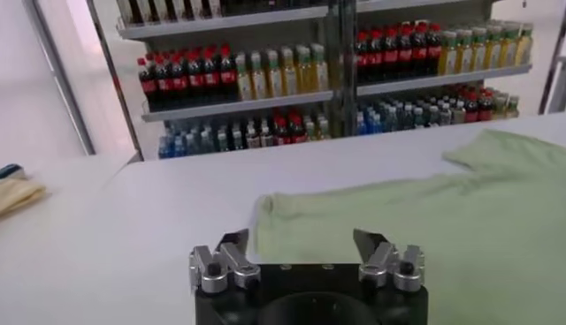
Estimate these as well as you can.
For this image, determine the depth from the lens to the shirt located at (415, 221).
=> 0.37 m
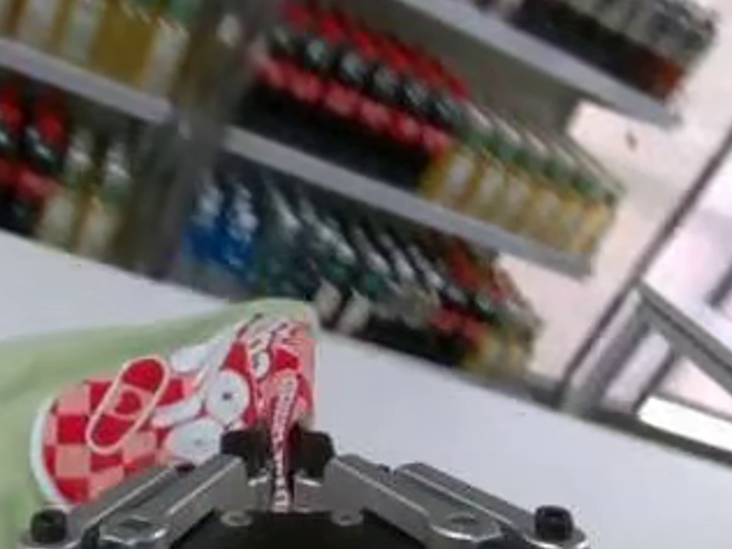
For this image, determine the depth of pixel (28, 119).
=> 1.25 m
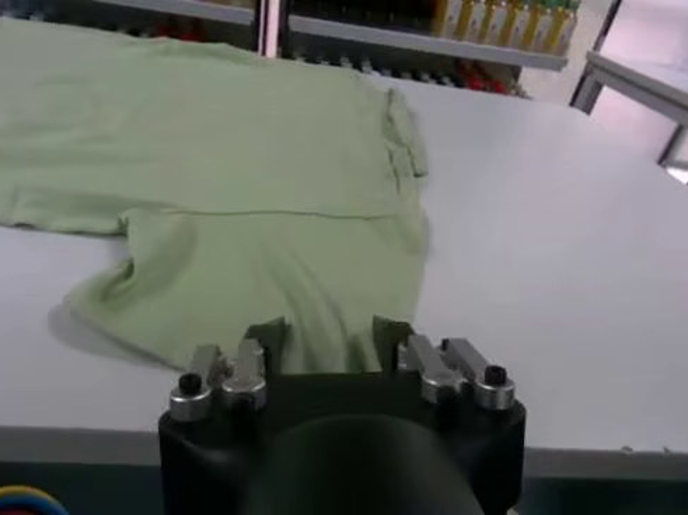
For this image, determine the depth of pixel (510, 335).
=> 0.36 m
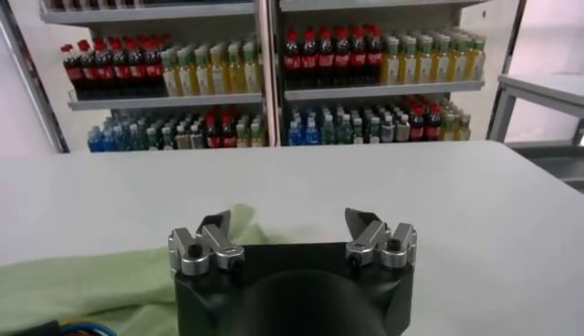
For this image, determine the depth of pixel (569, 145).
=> 1.92 m
